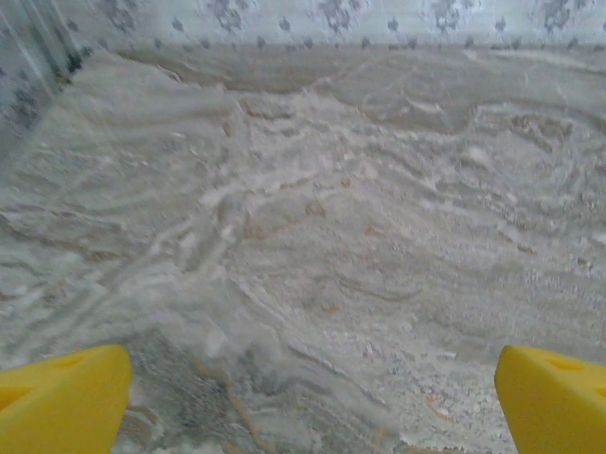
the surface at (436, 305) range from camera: 21 cm
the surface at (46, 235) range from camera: 25 cm
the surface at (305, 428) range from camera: 18 cm
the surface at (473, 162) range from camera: 29 cm
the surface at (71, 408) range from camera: 7 cm
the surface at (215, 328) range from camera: 21 cm
